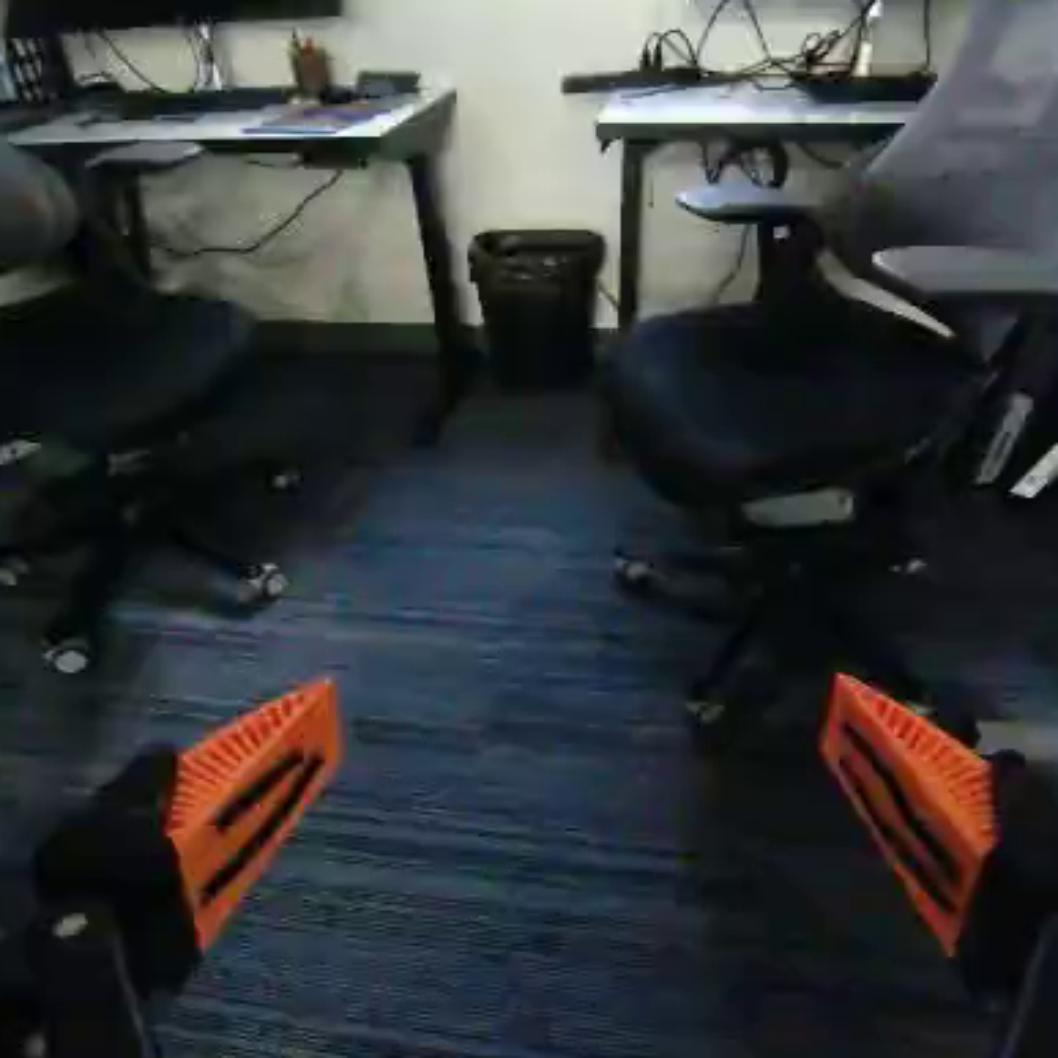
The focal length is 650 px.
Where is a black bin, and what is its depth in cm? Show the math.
Position in the image: (534, 274)
Opposite edges: (537, 231), (537, 389)
Size in the image = 389 - 231 = 158 px
Real size ~ 43.5 cm
Distance from the camera = focal length * real size / size in the image = 650 * 43.5 / 158 = 179.0 cm
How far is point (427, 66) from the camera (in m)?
1.646
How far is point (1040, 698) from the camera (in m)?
1.121
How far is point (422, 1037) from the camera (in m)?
0.794
